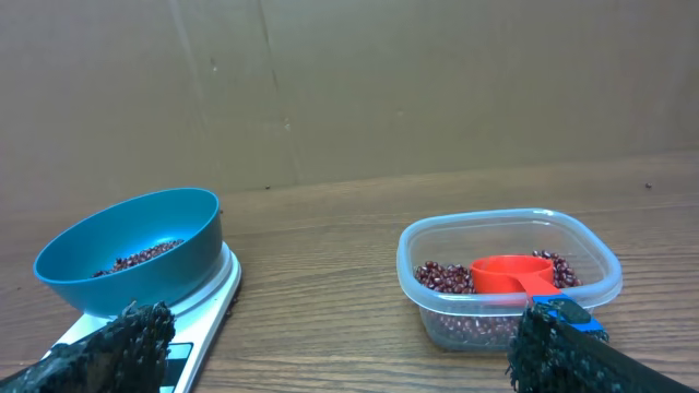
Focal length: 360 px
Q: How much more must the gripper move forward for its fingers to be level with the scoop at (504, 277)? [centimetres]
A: 15 centimetres
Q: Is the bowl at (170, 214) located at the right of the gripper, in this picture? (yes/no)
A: no
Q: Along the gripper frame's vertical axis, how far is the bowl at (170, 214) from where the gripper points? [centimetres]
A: down 13 centimetres
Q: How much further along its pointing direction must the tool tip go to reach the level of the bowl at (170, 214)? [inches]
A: 12 inches
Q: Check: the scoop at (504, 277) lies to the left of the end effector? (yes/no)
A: no
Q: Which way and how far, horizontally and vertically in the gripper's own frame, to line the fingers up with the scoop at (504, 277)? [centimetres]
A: right 12 centimetres; down 10 centimetres
